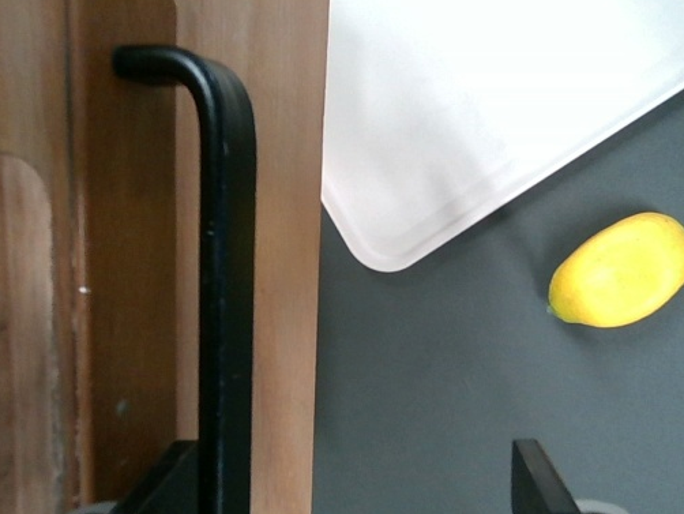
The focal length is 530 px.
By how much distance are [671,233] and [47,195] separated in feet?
0.941

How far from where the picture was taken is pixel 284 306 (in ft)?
0.661

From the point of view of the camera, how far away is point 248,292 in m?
0.129

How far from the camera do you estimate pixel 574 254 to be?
29.6 cm

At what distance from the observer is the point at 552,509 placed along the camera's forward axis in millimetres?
101

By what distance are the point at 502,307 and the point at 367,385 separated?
12.3cm

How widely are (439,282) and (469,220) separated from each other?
5.0 cm

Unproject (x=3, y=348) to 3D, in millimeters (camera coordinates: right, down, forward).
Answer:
(-76, 21, 123)

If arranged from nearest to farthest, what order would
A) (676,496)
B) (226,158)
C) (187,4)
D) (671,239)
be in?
1. (226,158)
2. (187,4)
3. (671,239)
4. (676,496)

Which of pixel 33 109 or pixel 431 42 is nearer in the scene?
pixel 33 109

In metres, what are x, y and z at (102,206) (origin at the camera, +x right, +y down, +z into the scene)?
(-0.059, -0.012, 0.136)

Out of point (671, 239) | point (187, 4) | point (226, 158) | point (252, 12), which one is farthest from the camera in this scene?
point (671, 239)

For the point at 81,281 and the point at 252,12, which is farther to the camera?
the point at 252,12

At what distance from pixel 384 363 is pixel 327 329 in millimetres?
54

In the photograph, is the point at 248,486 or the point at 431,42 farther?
the point at 431,42

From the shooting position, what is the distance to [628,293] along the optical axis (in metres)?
0.277

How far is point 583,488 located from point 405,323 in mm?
165

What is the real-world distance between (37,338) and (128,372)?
2.5 centimetres

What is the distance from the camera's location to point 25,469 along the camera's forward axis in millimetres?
126

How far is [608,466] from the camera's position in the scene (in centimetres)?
32.8

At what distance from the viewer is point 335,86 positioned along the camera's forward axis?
39.0cm

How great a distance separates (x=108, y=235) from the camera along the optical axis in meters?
0.137

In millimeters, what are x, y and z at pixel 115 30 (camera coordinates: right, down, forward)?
(-56, -57, 137)
